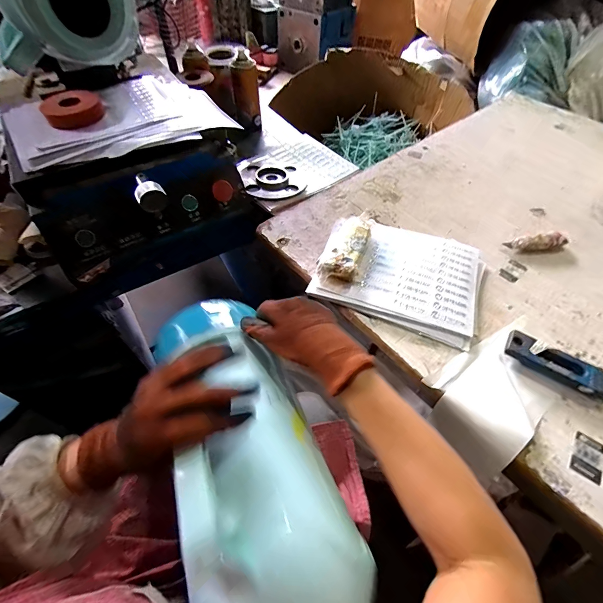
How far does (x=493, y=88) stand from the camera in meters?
1.182

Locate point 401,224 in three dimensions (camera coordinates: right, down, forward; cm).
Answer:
(20.2, -15.5, 67.4)

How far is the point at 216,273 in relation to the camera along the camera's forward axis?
115.0cm

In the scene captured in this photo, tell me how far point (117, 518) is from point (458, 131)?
109.7cm

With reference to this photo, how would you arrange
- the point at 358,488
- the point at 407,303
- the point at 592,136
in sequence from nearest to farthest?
the point at 358,488
the point at 407,303
the point at 592,136

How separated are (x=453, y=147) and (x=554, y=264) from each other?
41.6cm

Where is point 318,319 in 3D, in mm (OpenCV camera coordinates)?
(17, 18, 342)

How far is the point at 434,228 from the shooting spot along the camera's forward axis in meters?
0.667

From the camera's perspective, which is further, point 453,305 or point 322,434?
point 453,305

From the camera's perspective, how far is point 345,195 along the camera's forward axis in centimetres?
71.8

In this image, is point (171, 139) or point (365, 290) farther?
point (171, 139)

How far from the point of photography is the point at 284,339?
0.344 metres

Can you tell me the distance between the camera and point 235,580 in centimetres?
22.7

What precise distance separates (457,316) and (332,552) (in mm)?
380

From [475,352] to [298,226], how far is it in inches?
15.02

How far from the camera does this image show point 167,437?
25.0 cm

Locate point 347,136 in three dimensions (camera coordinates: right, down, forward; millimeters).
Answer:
(168, -607, 1228)

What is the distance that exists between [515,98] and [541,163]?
331 mm

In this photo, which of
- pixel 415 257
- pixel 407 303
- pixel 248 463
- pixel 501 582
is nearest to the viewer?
pixel 501 582

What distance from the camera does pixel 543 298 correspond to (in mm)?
566

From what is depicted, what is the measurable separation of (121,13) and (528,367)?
65.6 cm

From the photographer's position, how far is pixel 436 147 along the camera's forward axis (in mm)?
846

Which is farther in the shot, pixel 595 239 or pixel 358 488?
pixel 595 239
